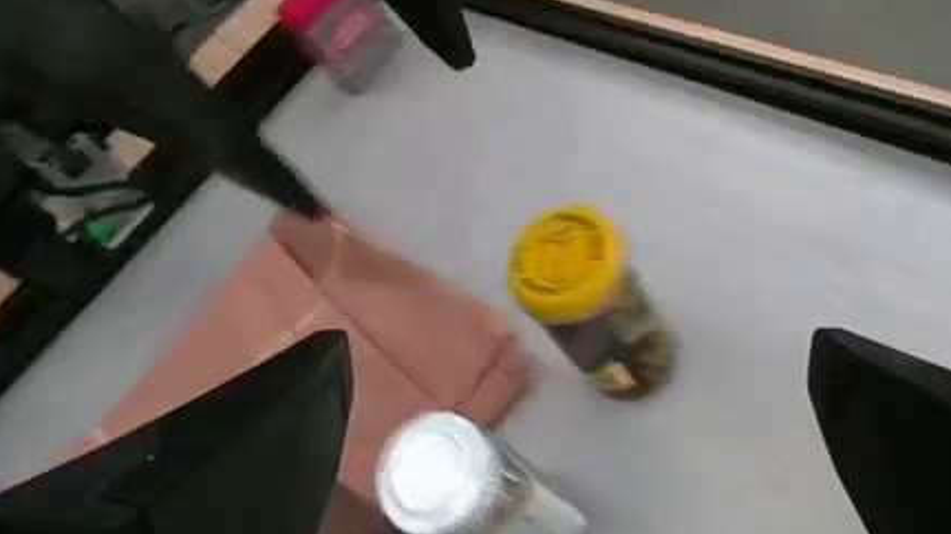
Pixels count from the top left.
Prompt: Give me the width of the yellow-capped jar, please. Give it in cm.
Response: 4.2

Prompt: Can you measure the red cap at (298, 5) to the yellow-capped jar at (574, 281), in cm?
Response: 37.1

